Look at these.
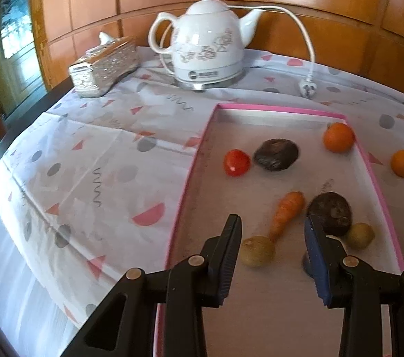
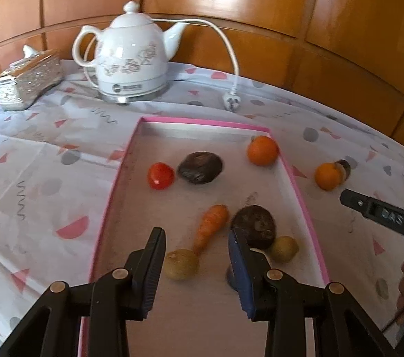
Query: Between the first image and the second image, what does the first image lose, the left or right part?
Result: right
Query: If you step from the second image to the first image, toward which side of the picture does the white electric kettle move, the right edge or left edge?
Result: right edge
